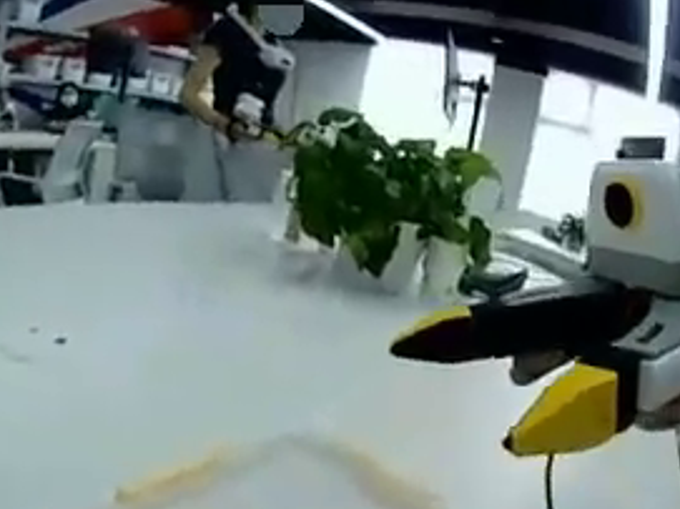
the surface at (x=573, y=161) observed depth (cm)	534.5
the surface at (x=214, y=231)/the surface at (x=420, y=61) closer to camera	surface at (x=214, y=231)
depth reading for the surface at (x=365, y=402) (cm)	48.7
